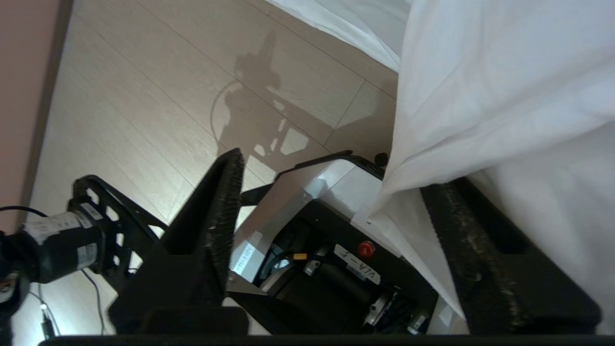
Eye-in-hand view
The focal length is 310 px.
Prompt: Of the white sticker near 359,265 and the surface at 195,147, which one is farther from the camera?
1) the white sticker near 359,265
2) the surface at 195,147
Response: 2)

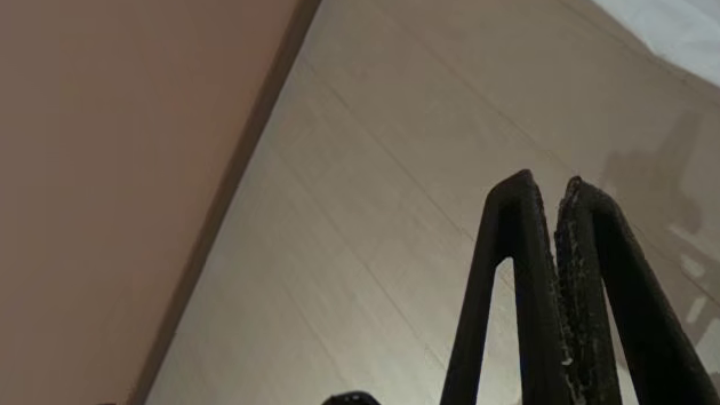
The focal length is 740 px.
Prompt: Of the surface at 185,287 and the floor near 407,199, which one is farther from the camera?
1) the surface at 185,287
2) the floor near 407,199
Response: 1)

